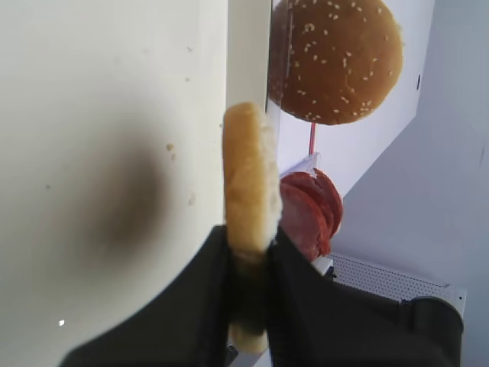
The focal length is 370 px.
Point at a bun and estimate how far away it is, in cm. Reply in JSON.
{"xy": [344, 55], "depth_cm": 22.2}
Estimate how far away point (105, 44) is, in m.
0.146
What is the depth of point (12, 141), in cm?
12.1
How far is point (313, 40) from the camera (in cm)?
22.6
